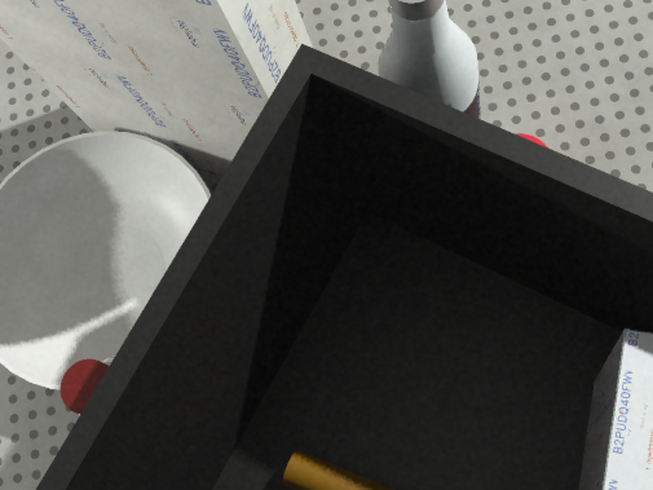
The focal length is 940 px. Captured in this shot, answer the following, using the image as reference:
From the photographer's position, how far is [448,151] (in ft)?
1.60

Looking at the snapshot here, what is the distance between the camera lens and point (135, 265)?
0.71m

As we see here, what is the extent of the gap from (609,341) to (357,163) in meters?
0.21

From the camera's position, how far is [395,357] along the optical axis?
0.66 m

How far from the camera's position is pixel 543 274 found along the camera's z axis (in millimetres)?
605

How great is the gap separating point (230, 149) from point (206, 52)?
155 millimetres

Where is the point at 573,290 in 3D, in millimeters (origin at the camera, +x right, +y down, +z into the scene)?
(158, 29, 602)

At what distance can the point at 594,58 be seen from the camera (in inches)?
27.51

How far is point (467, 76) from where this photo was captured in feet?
1.82

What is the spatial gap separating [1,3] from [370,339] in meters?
0.32

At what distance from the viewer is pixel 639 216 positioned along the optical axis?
0.44 m

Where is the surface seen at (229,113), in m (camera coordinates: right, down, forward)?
(-0.060, -0.081, 0.583)

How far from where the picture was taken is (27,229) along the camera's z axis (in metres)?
0.72

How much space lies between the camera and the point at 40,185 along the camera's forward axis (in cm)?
71.5

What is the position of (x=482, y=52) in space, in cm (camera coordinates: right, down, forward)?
(11.9, -14.6, 71.6)

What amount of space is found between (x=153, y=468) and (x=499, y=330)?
255 millimetres
